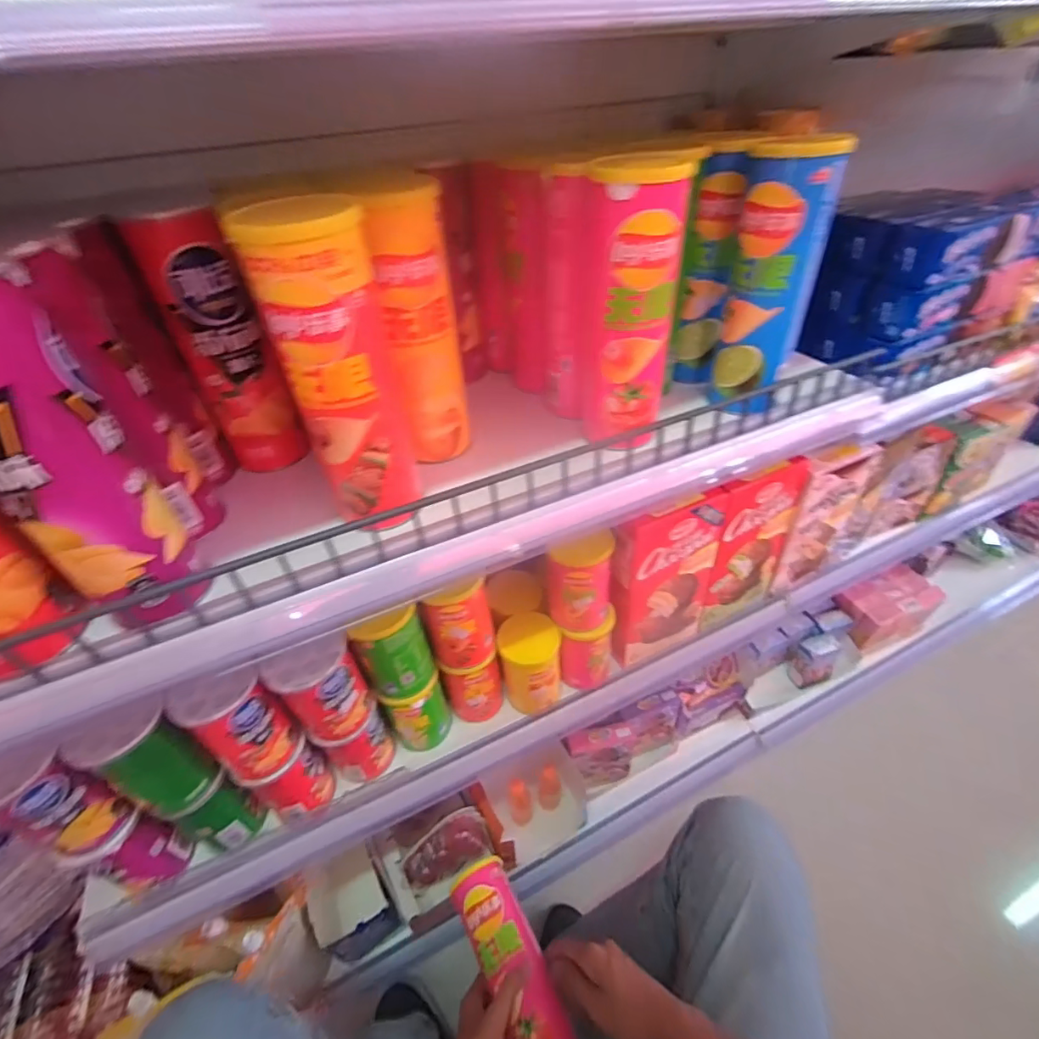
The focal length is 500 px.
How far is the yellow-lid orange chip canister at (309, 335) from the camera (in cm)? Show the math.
Opposite edges: (279, 197), (406, 505)
Real size: about 21.5 cm
Apparent size = sqrt((406 - 279)^2 + (505 - 197)^2) = 333 px
Distance = focal length * real size / apparent size = 500 * 21.5 / 333 = 32.3 cm
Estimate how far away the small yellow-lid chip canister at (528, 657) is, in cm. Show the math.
Opposite edges: (526, 613), (534, 715)
Real size: about 12.2 cm
Apparent size = sqrt((534 - 526)^2 + (715 - 613)^2) = 102 px
Distance = focal length * real size / apparent size = 500 * 12.2 / 102 = 59.8 cm
